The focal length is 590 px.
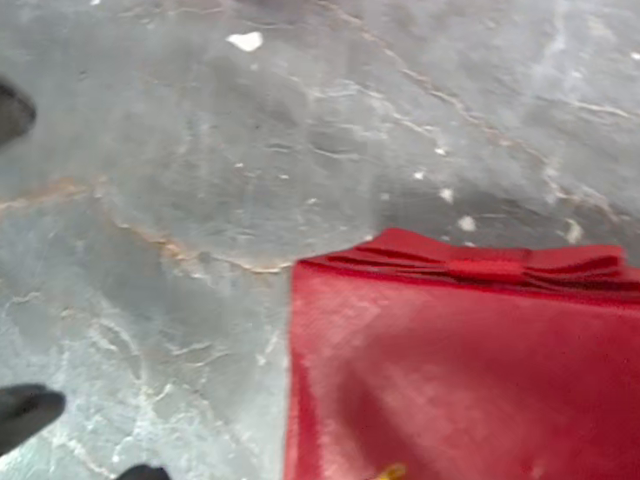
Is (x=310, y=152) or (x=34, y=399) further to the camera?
(x=310, y=152)

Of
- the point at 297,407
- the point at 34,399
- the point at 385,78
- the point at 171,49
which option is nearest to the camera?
the point at 34,399

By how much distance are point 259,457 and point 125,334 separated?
6.0cm

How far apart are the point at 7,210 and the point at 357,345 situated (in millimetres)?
166

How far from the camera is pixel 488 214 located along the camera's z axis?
5.83 inches

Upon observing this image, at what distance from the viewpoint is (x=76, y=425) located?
8.84 inches

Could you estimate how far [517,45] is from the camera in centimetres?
14.1

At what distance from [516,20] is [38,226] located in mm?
178

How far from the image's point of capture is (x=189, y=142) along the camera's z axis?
0.197 metres

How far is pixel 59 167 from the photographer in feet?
0.742

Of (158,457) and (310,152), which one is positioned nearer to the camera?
(310,152)

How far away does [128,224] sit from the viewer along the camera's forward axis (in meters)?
0.211

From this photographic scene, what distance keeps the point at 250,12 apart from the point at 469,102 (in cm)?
7.7

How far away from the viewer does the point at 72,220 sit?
224 mm

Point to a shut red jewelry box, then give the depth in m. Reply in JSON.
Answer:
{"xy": [488, 453], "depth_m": 0.114}

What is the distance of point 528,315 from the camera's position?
108mm

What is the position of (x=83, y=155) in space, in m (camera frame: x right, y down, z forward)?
(-0.078, -0.029, 0.220)

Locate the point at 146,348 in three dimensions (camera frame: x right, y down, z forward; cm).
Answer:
(-5.2, 3.0, 20.9)
